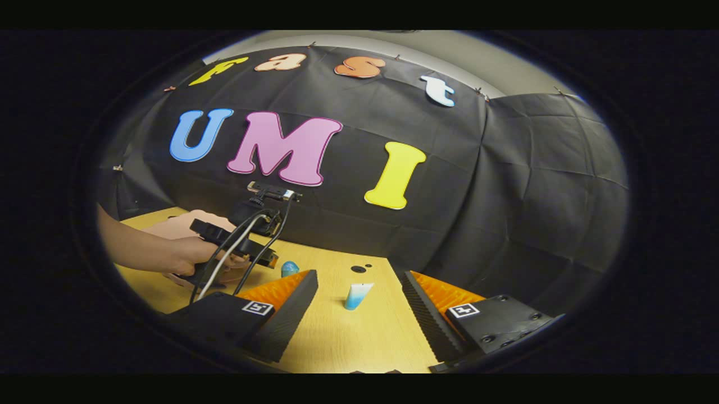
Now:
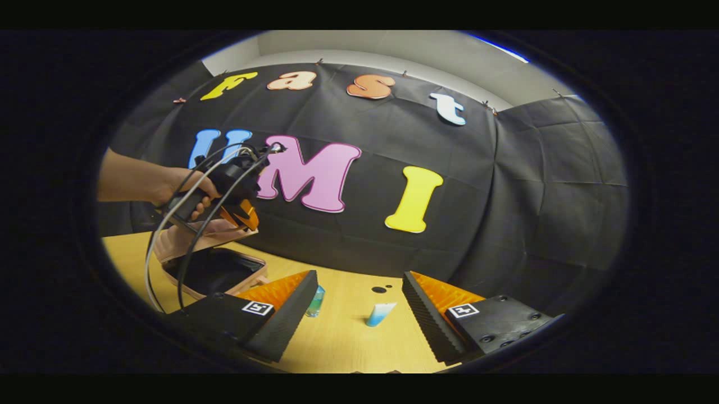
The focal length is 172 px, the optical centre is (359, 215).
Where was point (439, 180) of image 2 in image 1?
[422, 157]
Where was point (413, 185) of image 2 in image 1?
[395, 160]
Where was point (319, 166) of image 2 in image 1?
[299, 140]
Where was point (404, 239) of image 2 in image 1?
[384, 215]
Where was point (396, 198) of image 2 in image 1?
[376, 173]
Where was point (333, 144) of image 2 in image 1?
[315, 118]
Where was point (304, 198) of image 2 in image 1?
[282, 172]
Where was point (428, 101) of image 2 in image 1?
[417, 83]
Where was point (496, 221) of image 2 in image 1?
[481, 203]
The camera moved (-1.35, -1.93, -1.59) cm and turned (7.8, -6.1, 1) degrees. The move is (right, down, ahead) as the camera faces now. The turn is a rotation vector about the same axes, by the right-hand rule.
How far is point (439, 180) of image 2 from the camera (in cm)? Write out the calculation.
Same point in image 1: (422, 157)
Lens distortion: too large to triangulate
Estimated depth ≈ 57.3 cm
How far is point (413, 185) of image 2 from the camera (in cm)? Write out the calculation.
Same point in image 1: (395, 160)
Lens distortion: too large to triangulate
Estimated depth ≈ 57.2 cm
